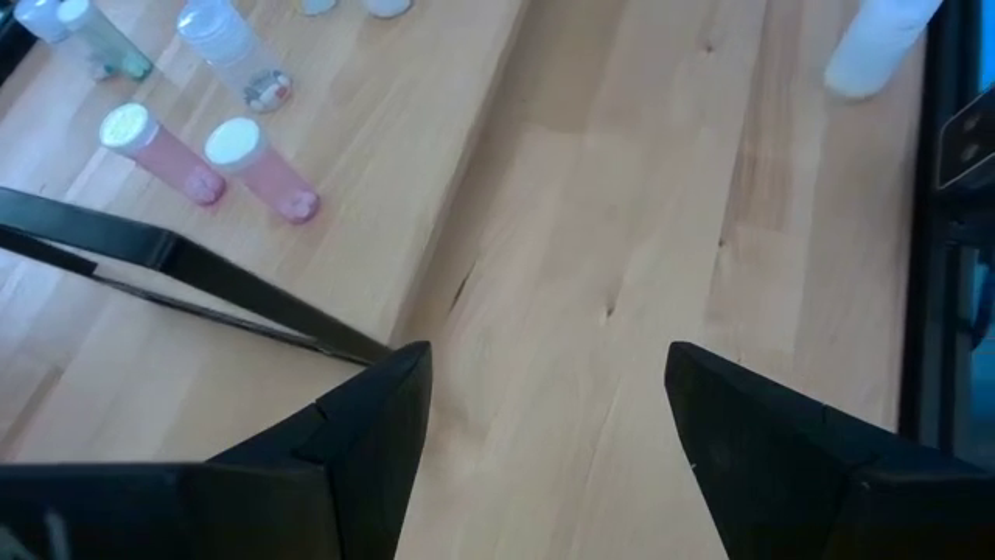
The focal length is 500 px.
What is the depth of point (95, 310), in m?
0.342
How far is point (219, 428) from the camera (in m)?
0.295
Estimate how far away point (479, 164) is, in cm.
33.4
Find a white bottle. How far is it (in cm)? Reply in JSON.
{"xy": [215, 31], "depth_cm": 27.2}
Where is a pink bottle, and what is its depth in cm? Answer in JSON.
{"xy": [136, 137], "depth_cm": 24.7}
